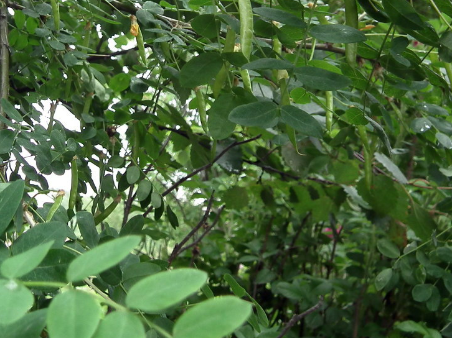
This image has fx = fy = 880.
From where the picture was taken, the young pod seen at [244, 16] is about 35.8 cm away.
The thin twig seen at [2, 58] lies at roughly 48.9 cm from the camera.
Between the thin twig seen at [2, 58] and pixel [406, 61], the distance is 21.5 cm.
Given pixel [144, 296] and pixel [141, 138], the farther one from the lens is pixel [141, 138].
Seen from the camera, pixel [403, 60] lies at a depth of 38.8 cm.
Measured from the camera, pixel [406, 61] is 38.9 cm away.
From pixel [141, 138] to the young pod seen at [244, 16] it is 19.1 cm.
